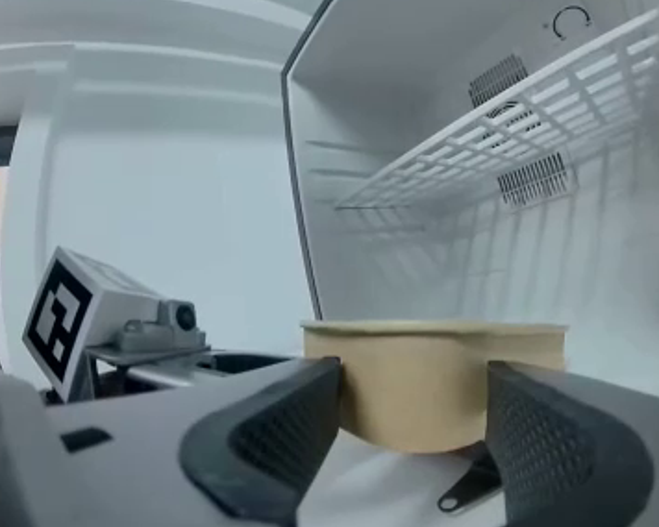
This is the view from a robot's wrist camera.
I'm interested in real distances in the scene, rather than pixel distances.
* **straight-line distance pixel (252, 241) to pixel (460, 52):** 0.729 meters
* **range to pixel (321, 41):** 0.294 meters
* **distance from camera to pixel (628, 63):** 0.083 meters
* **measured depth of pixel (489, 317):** 0.352 meters
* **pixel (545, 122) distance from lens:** 0.171 meters
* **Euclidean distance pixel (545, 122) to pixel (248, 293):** 0.812 meters
